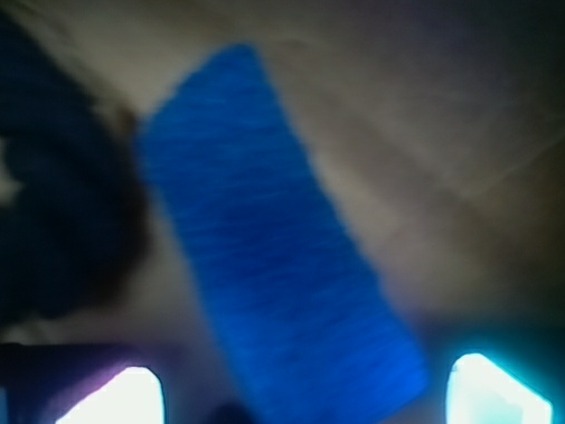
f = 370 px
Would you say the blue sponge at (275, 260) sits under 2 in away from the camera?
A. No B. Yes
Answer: A. No
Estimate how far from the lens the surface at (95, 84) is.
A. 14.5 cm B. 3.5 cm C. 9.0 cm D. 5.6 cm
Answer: C. 9.0 cm
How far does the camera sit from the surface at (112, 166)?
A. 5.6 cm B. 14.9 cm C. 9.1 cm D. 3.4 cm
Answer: C. 9.1 cm
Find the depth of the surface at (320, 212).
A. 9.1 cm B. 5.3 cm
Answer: A. 9.1 cm
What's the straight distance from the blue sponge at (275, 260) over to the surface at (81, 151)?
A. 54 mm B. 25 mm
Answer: A. 54 mm
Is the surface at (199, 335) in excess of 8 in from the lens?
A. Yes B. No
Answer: B. No
